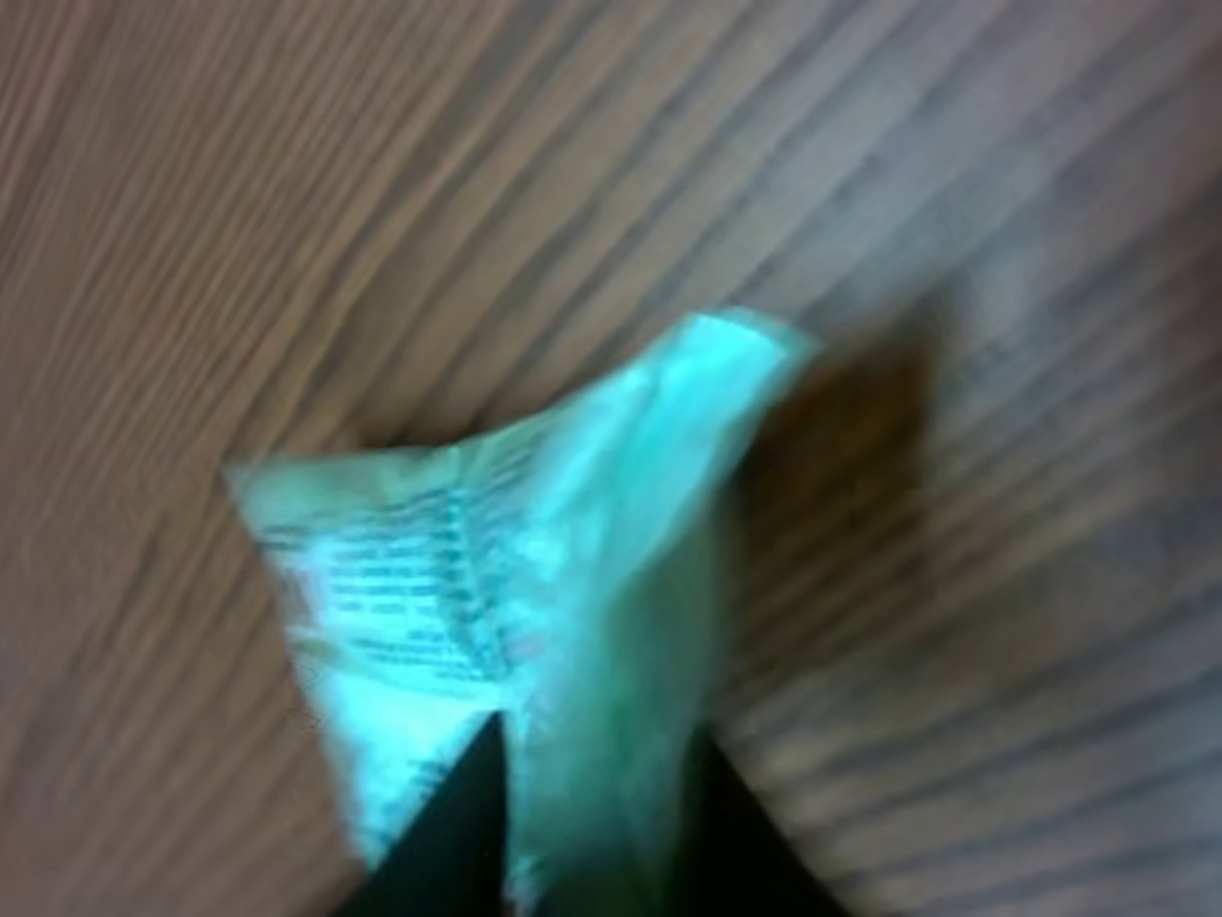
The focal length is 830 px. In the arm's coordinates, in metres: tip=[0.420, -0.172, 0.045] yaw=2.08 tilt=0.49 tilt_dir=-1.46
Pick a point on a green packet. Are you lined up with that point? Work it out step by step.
Green packet: pixel (472, 518)
Spot straight below the gripper: (741, 591)
Offset right in the picture: about -0.043 m
Offset up in the picture: about 0.011 m
Picture right, in the arm's axes = (cos(yaw), sin(yaw)) = (cos(2.08), sin(2.08)) = (-0.487, 0.873)
Picture up, in the arm's axes = (-sin(yaw), cos(yaw)) = (-0.873, -0.487)
Move = offset right * picture right + offset up * picture up = -0.043 * (-0.487, 0.873) + 0.011 * (-0.873, -0.487) = (0.011, -0.043) m
Goal = tip + move = (0.420, -0.172) + (0.011, -0.043) = (0.431, -0.215) m
Distance to move = sqrt(0.011^2 + (-0.043)^2) = 0.044 m
Lined up (within 0.02 m)? 0.044 >= 0.02, so no
